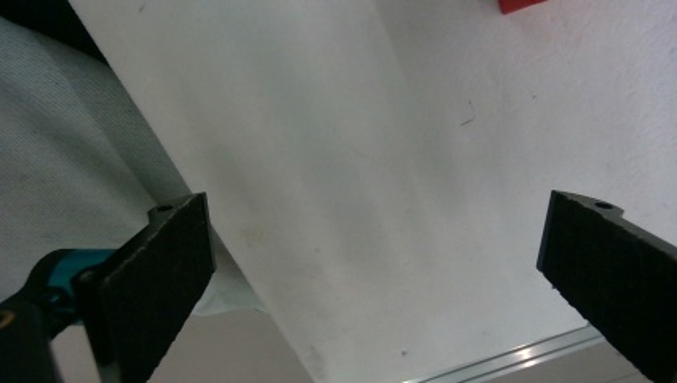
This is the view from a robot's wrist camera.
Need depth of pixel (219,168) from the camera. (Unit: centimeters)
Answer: 12.3 cm
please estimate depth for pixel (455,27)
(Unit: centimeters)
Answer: 11.0 cm
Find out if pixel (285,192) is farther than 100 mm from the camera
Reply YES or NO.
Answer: YES
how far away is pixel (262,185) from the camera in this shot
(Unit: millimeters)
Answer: 125 mm
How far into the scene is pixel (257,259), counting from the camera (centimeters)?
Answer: 13.5 cm
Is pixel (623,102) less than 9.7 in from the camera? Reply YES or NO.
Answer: YES
